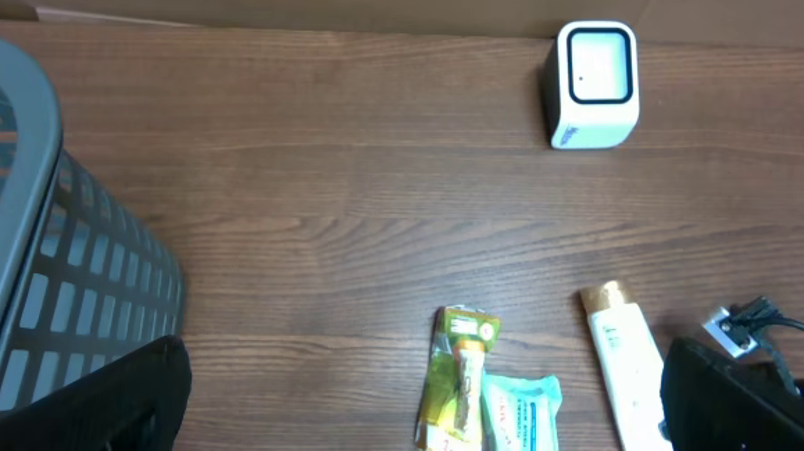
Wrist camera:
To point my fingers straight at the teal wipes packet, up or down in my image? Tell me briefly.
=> Go down to aim at the teal wipes packet.
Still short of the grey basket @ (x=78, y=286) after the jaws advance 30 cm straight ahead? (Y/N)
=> N
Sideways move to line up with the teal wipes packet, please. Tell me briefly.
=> Something like 9.1 cm to the right.
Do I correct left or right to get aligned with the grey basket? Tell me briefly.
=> left
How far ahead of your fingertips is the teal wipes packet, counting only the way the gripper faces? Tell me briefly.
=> The teal wipes packet is 21.6 cm ahead.
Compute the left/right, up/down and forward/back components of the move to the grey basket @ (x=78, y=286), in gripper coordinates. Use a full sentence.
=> You'd move 19.7 cm to the left, 8.5 cm down and 13.9 cm forward.
